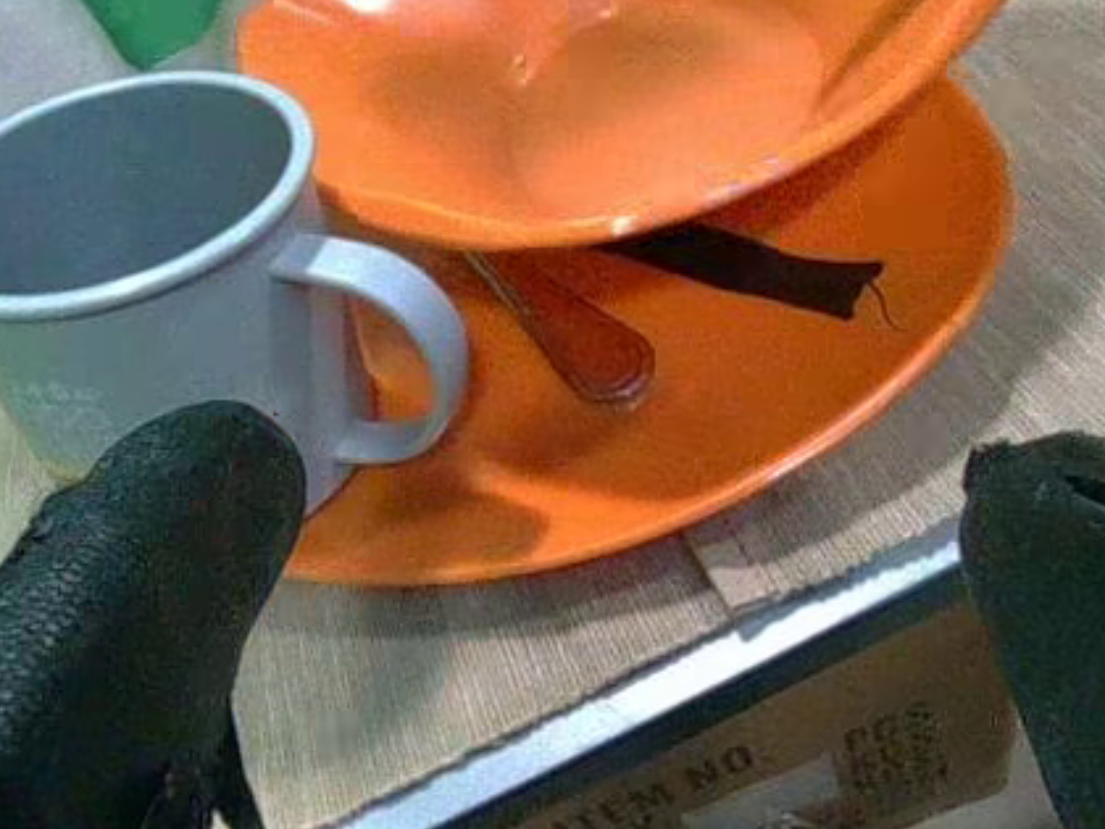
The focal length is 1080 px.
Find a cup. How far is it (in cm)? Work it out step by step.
Position in the image: (143, 188)
Endpoints: (32, 106), (330, 491)
Apparent span = sqrt((330 - 32)^2 + (491 - 106)^2) = 487 px
Real span ≈ 10.4 cm
Depth = focal length * real span / apparent span = 1080 * 10.4 / 487 = 23.1 cm
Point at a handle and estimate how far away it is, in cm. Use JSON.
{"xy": [348, 267], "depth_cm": 19.5}
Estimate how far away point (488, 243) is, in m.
0.201
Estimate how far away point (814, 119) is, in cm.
27.3
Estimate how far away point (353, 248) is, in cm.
19.7
